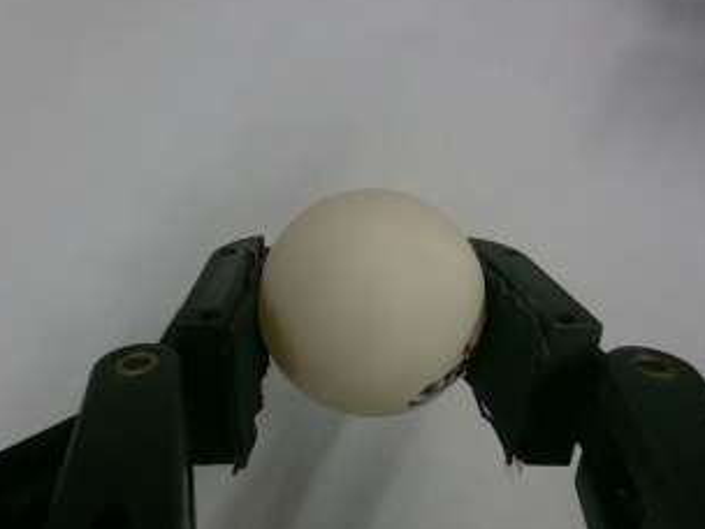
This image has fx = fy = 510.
- depth check: the white ball at x=372, y=302 beyond the spot at x=70, y=349?
= nope
- What's the distance from my viewpoint to the spot at x=430, y=110 (centimeters)? Just the number.
= 19.7
- Which one is farther, camera-wise: the spot at x=189, y=54 or the spot at x=291, y=520?
= spot at x=189, y=54
- Find the real distance, not the image one, between the spot at x=291, y=520 and the white ball at x=372, y=302. In centimeters, please. Just the number.
= 9.9
- How far is the spot at x=430, y=110 away from the spot at x=532, y=493 (centimeters)? Just the number.
= 13.6
- How far from the camera would you say the spot at x=532, y=493 is (centimeters)? Just the number.
= 14.8
- How far apart are the spot at x=70, y=349 and the spot at x=189, y=54 in real space, point to point (centimeters)? Just the number.
= 12.3
- Give the depth of the spot at x=471, y=147 relative to the camera. In centimeters, please. Just the number.
= 19.2
